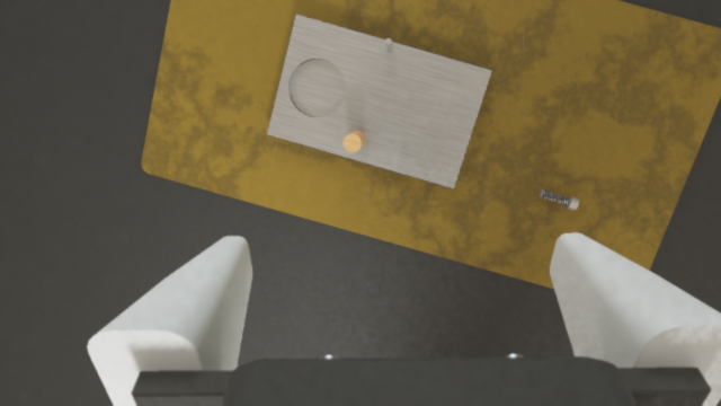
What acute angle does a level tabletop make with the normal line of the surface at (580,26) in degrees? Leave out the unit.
90
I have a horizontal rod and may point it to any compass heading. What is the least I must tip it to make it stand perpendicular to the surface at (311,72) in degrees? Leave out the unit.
90
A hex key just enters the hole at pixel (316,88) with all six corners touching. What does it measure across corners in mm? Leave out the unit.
50
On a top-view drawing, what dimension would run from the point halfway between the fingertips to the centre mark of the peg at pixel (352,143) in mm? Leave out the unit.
39
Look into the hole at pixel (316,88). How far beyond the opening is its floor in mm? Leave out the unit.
8
